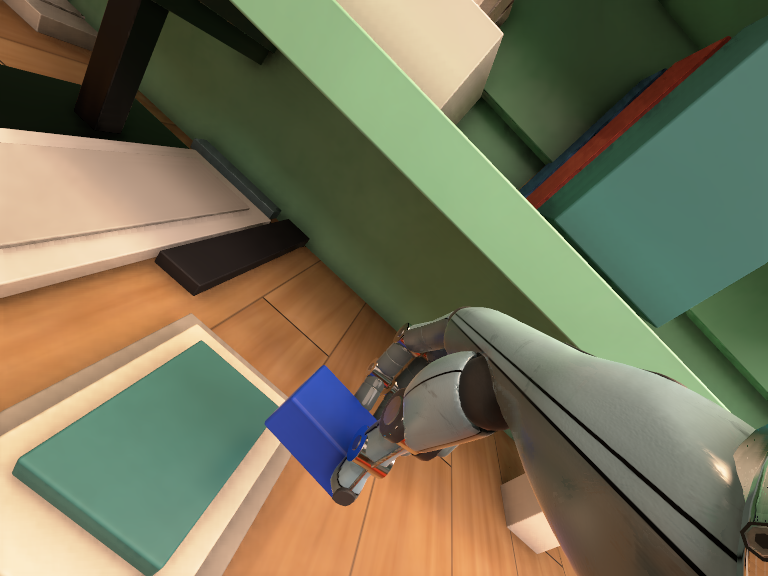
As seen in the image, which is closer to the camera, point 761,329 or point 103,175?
point 103,175

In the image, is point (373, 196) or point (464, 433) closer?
point (464, 433)

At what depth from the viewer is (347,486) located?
15.0cm

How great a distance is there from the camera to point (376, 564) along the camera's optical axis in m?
0.297

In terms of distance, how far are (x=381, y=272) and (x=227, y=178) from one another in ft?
1.150

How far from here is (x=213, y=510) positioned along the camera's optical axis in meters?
0.201

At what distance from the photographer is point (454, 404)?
10.2 cm

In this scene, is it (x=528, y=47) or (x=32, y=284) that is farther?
(x=528, y=47)

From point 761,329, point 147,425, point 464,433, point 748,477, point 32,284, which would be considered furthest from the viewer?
point 761,329

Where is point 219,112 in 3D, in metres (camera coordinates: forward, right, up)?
(0.580, -0.314, 0.335)

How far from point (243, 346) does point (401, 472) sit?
0.259 metres

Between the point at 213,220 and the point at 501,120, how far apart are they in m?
0.473

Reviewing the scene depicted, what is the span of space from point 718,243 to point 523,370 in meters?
0.314

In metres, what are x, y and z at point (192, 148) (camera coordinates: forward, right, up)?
(0.584, -0.368, 0.268)

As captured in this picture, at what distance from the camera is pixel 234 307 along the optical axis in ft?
1.289

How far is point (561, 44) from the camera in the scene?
41.5cm

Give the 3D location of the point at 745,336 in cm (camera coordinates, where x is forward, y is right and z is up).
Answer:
(48.9, 58.1, -7.8)

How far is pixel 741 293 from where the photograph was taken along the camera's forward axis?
1.542ft

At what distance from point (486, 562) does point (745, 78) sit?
1.821 feet

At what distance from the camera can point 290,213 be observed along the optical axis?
619 mm

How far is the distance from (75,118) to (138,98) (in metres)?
0.235

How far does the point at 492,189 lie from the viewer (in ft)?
0.751

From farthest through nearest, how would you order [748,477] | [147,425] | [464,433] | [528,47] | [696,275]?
[528,47] > [696,275] > [147,425] > [464,433] > [748,477]
